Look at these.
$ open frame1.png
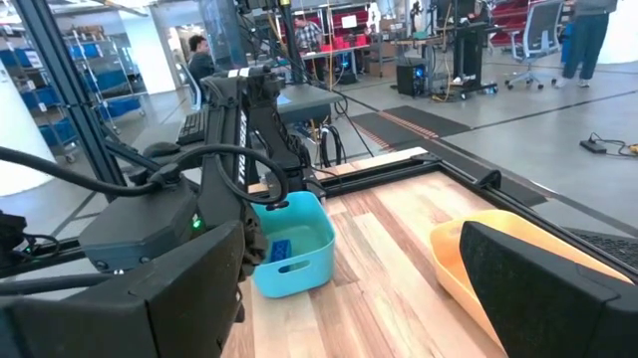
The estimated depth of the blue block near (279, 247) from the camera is 59 centimetres.
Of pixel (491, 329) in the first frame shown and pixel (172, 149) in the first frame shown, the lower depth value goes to pixel (491, 329) in the first frame shown.
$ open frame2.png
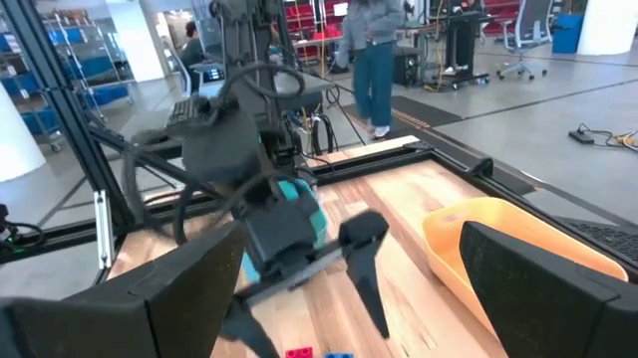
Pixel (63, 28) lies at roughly 477 centimetres from the camera.
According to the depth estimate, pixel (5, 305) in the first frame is 3 centimetres from the camera.
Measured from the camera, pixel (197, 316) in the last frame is 8 centimetres away.
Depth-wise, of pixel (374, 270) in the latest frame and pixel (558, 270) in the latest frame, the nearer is pixel (558, 270) in the latest frame.
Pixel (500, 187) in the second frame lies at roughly 64 centimetres from the camera.
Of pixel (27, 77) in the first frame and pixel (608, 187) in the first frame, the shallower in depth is pixel (608, 187) in the first frame.
